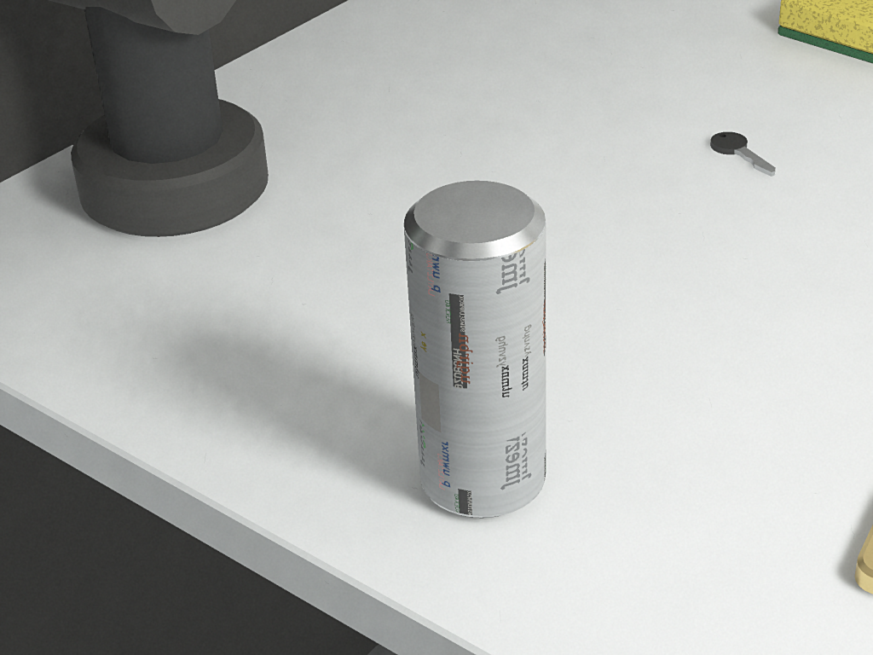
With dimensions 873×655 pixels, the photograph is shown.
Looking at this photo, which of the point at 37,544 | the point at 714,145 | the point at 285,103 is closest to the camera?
the point at 714,145

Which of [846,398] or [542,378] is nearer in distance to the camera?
[542,378]

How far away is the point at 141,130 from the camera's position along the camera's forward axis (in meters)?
0.788

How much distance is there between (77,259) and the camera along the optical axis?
0.789 meters

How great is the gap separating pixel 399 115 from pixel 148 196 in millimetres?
187

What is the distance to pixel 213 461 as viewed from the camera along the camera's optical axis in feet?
2.132

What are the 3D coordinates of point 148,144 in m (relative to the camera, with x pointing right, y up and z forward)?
(-0.153, 0.097, 0.791)

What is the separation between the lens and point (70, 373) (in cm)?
70.7

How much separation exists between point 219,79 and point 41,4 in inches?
5.72

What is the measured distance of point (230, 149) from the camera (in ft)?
2.648

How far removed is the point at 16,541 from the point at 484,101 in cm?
41.5

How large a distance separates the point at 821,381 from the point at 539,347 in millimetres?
171

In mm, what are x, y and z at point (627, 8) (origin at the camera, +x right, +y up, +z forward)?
(131, 218, 1019)

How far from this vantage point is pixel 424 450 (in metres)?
0.605

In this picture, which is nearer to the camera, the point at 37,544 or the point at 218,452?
the point at 218,452

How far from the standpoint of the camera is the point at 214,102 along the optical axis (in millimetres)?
806

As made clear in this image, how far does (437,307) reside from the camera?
552 millimetres

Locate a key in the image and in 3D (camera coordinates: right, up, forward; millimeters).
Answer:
(740,148), at (173, 102, 848)
